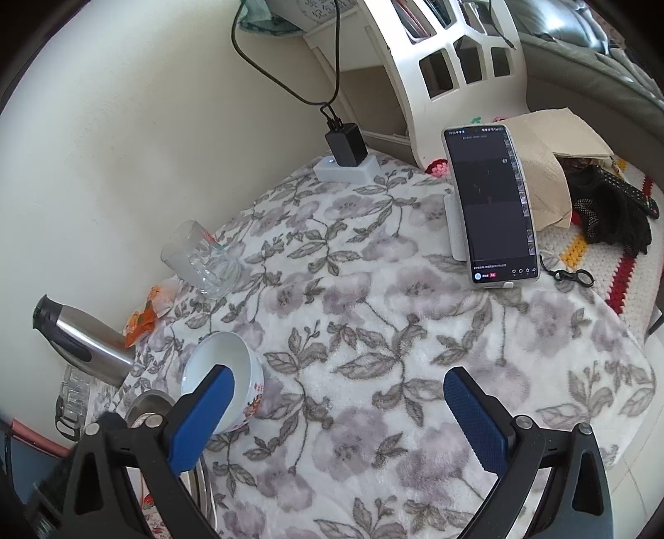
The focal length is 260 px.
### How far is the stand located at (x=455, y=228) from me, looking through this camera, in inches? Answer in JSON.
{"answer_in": 10.3}

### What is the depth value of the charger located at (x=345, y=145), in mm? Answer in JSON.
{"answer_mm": 341}

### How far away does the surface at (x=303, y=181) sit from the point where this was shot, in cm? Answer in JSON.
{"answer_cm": 46.8}

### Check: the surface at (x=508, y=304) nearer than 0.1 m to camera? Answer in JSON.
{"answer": false}

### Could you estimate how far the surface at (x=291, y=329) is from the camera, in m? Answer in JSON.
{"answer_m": 0.287}

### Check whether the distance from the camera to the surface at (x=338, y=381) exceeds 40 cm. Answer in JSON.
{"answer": false}

